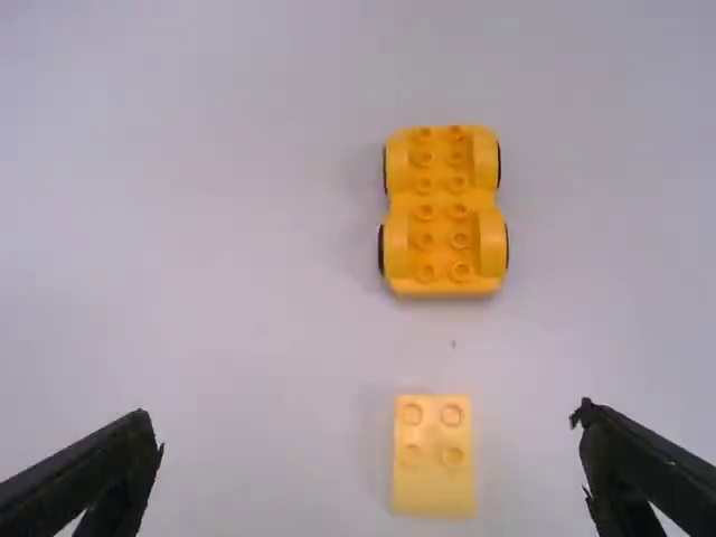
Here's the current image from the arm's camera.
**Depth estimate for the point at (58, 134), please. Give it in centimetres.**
30.9

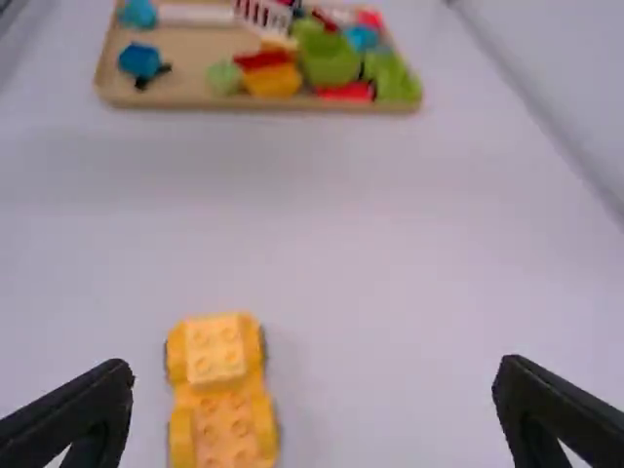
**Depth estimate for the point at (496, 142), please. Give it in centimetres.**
45.9

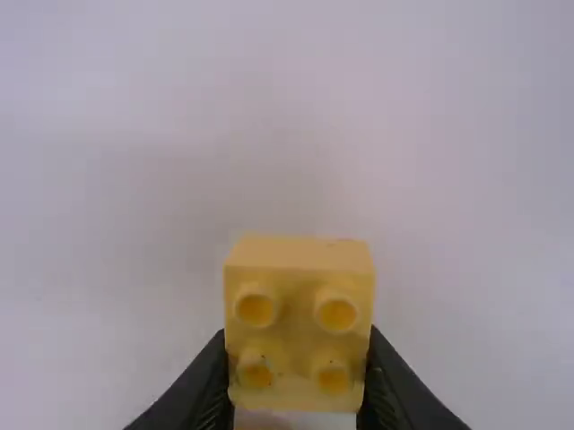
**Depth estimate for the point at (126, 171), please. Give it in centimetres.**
14.3

